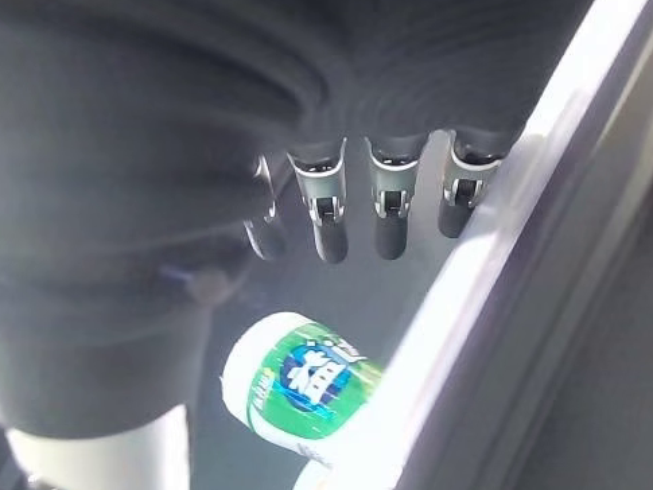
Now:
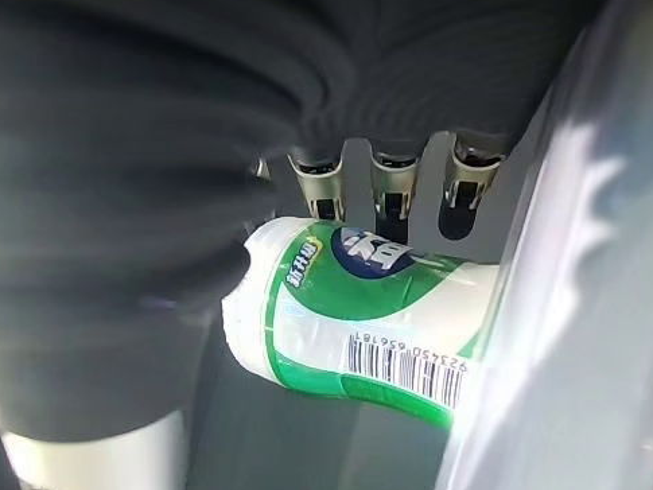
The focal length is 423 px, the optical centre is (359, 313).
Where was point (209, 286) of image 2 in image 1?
on the gripper
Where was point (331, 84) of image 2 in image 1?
on the gripper
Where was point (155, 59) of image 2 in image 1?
on the gripper
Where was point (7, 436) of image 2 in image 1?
on the gripper
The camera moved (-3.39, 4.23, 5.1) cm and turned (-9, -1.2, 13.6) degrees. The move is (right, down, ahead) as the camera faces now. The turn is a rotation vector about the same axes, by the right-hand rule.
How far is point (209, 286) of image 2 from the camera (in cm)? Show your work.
Match in image 1: it moves with the camera, so can't triangulate
Depth: about 6.5 cm
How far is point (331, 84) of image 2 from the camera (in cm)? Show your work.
Match in image 1: it moves with the camera, so can't triangulate
Depth: about 6.7 cm
